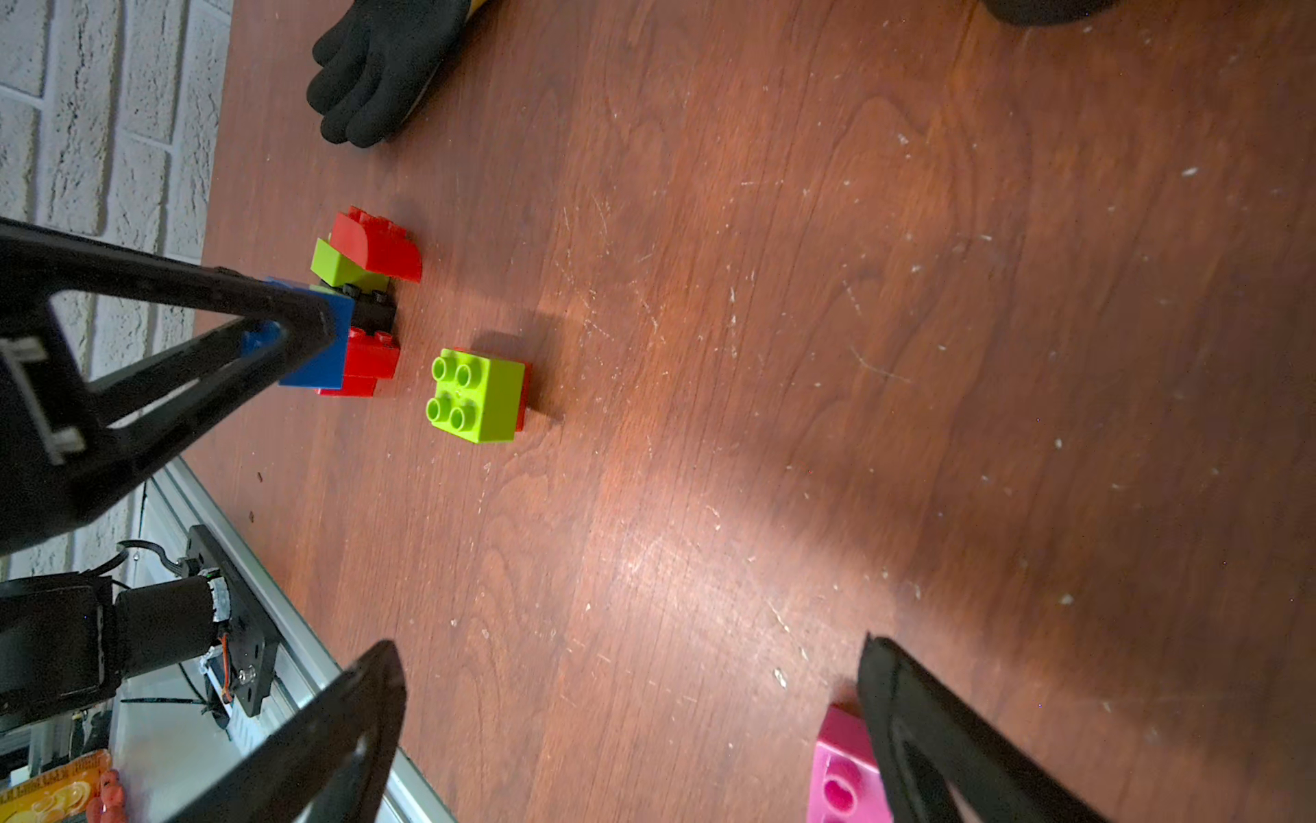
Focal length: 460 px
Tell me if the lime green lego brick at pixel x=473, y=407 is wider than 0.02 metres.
Yes.
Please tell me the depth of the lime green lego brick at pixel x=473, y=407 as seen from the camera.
0.184 metres or so.
